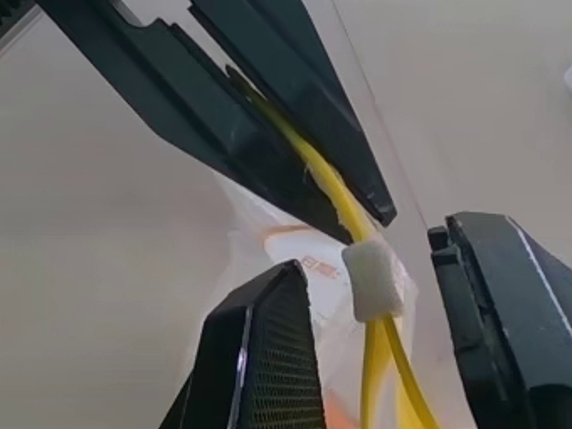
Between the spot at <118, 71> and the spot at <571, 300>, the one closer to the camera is the spot at <571, 300>.
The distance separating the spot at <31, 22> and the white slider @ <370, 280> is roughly 7.7 cm.
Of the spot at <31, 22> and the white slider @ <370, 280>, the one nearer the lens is the white slider @ <370, 280>.
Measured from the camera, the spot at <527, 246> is 7.5 cm away.
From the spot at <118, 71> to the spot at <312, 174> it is 3.9 cm.
